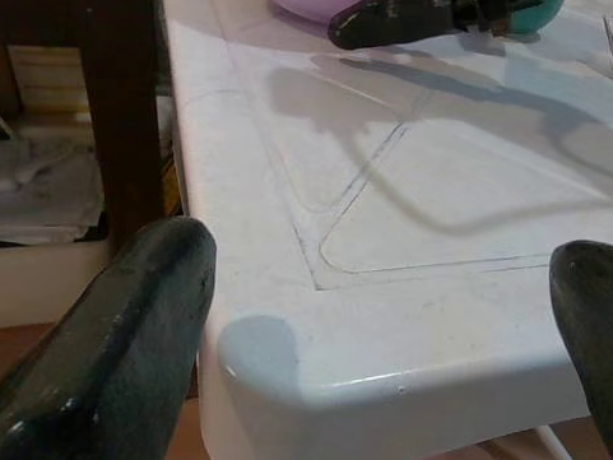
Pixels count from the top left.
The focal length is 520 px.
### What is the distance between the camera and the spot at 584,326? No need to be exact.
It's about 8 cm away.

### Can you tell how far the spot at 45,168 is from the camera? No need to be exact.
About 92 cm from the camera.

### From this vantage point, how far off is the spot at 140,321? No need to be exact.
Around 7 cm.

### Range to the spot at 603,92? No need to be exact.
Around 29 cm.

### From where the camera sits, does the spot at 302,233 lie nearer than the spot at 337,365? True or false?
False.

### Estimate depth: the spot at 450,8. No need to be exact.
Looks like 23 cm.

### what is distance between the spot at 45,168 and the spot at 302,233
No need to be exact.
Just about 89 cm.

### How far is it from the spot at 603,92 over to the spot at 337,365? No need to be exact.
They're about 26 cm apart.

